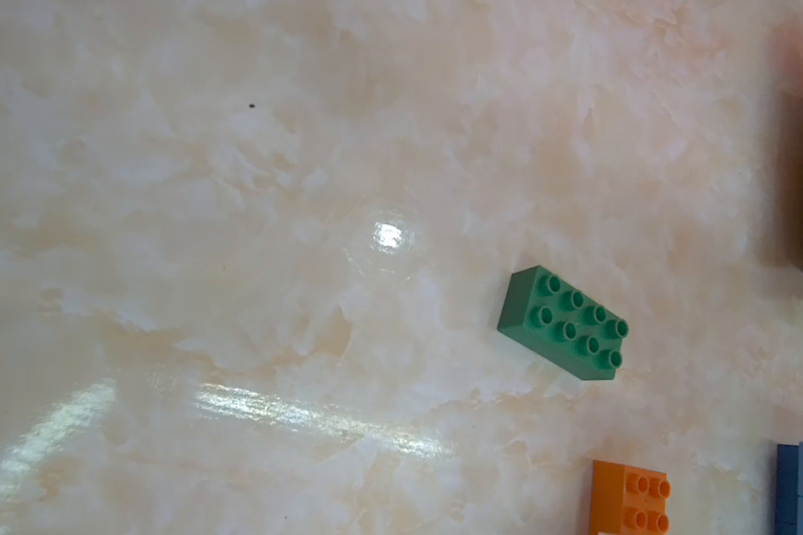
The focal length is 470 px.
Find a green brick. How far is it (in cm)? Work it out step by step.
Location: (554, 319)
Edge pixels: (507, 291), (621, 358)
Apparent span = √((621 - 507)² + (358 - 291)²) = 132 px
Physical span ≈ 6.7 cm
Depth = focal length × physical span / apparent span = 470 × 6.7 / 132 = 23.9 cm
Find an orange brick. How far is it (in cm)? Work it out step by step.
Location: (629, 494)
Edge pixels: (590, 517), (668, 522)
Apparent span = √((668 - 590)² + (522 - 517)²) = 78 px
Physical span ≈ 4.1 cm
Depth = focal length × physical span / apparent span = 470 × 4.1 / 78 = 24.7 cm
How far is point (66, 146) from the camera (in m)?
0.174
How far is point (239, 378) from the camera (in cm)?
18.9
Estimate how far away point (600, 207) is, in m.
0.280
